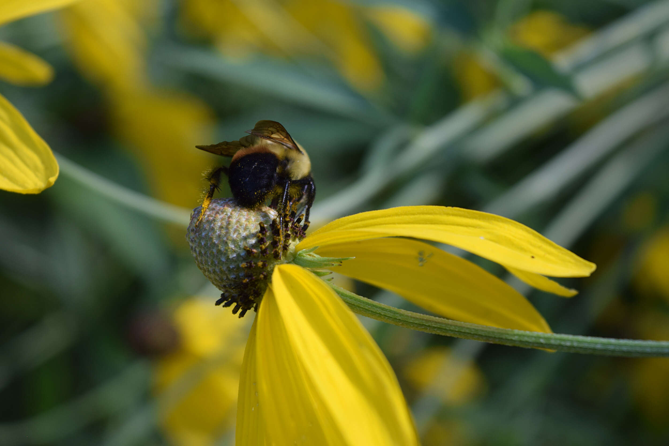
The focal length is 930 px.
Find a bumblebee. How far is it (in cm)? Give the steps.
Position in the image: (263, 171)
Opposite edges: (195, 146), (313, 180)
Apparent size = sqrt((313 - 195)**2 + (180 - 146)**2) = 123 px
Real size ~ 1.7 cm
Depth = focal length * real size / apparent size = 930 * 1.7 / 123 = 12.9 cm
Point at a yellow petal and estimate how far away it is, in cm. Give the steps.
Position in the image: (457, 234)
Opposite edges: (313, 232), (594, 264)
Apparent size = sqrt((594 - 313)**2 + (264 - 232)**2) = 283 px
Real size ~ 3.3 cm
Depth = focal length * real size / apparent size = 930 * 3.3 / 283 = 10.8 cm
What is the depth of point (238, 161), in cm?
12.9
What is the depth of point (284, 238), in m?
0.13
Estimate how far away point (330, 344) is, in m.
0.10
